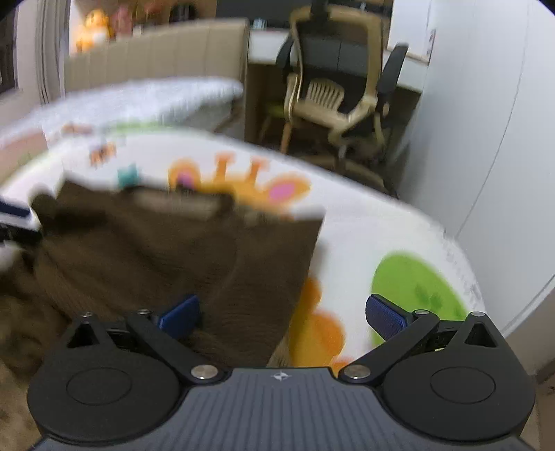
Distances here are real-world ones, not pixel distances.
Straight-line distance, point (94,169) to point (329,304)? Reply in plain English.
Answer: The real-world distance between point (94,169) and point (329,304) is approximately 0.362 m.
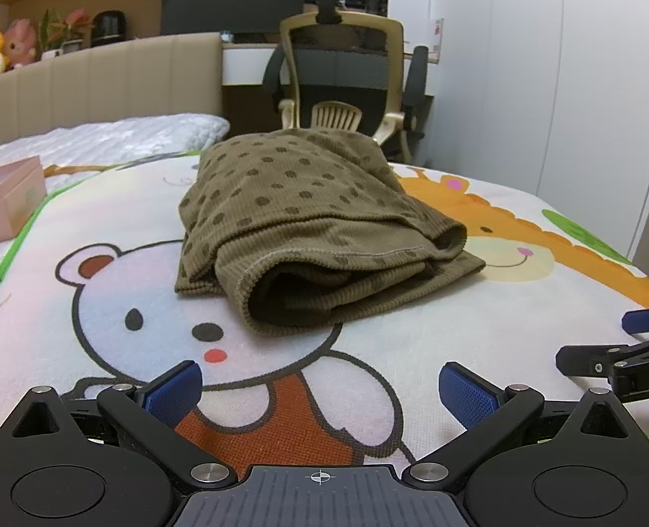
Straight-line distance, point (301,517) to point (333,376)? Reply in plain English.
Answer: The real-world distance between point (301,517) and point (333,376) is approximately 0.134 m.
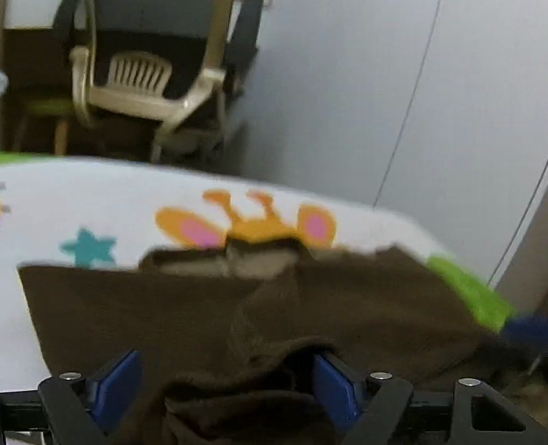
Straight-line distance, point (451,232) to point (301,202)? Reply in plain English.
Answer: The real-world distance between point (451,232) and point (301,202) is approximately 0.530 m.
